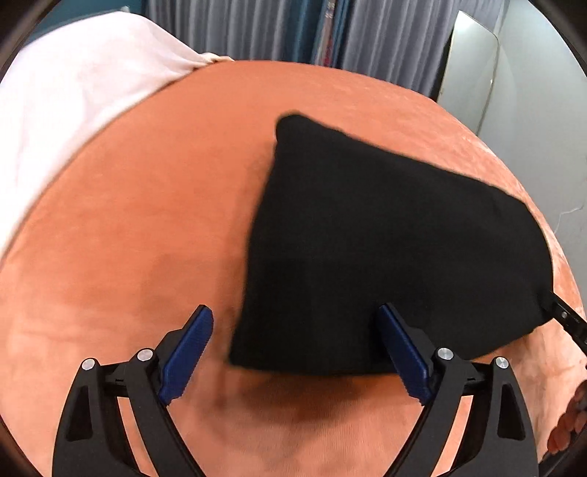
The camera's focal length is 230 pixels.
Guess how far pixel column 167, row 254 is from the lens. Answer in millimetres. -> 146 mm from the camera.
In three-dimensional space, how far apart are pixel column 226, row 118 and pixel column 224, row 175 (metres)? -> Close to 0.171 m.
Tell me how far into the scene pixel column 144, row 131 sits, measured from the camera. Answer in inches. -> The camera is 11.0 in from pixel column 144, row 131.
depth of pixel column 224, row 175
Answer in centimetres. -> Close to 20.9 cm.
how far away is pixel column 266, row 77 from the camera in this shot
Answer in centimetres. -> 55.0 cm from the camera.
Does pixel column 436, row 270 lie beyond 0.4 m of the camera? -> No
